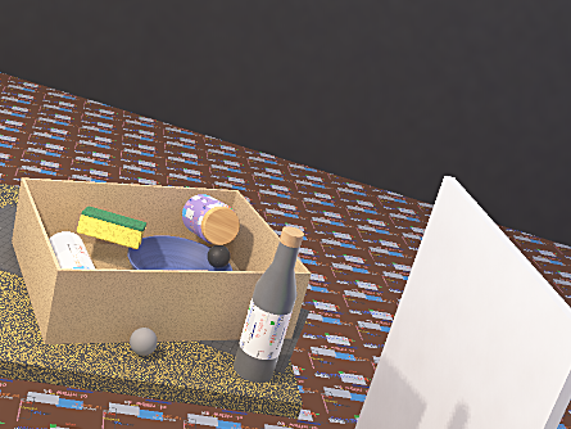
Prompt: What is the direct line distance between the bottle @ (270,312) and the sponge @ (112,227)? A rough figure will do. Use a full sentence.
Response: A straight line from the bottle @ (270,312) to the sponge @ (112,227) would be 0.3 metres long.

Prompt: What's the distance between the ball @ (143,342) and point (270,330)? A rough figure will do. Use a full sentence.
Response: Point (270,330) lies at a distance from the ball @ (143,342) of about 0.2 metres.

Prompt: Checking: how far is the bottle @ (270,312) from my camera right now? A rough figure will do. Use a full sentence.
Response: Seen from the camera, the bottle @ (270,312) lies at a depth of 1.2 metres.

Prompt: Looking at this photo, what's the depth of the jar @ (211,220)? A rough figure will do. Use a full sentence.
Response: The depth of the jar @ (211,220) is 1.4 metres.

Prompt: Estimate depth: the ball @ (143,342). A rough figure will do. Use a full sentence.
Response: From where the picture was taken, the ball @ (143,342) is about 1.2 metres away.

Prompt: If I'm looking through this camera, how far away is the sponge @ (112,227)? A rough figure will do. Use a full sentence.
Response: From where the picture was taken, the sponge @ (112,227) is about 1.3 metres away.

